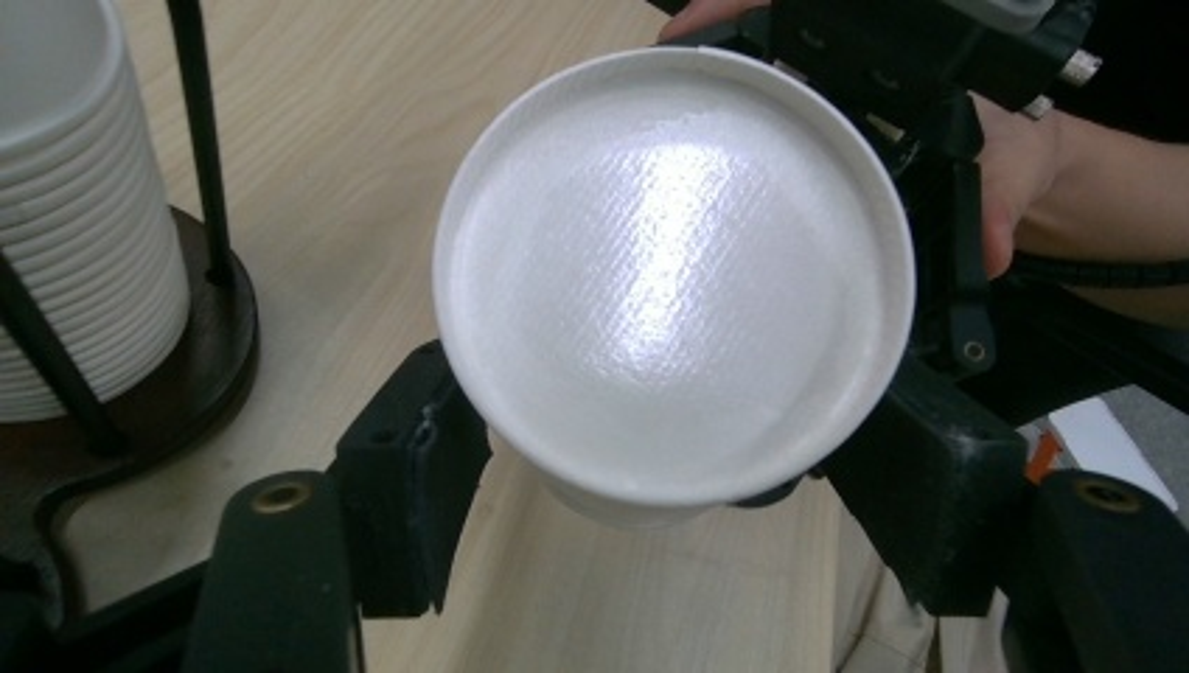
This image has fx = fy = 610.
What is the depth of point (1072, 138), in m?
0.261
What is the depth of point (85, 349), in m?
0.157
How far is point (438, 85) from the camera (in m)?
0.324
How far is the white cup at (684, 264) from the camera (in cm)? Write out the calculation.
Physical size ≈ 5.4 cm
Edges: (509, 441), (836, 113)
Apparent size = √((836 - 509)² + (441 - 113)²) = 463 px
Depth = focal length × physical size / apparent size = 610 × 5.4 / 463 = 7.1 cm
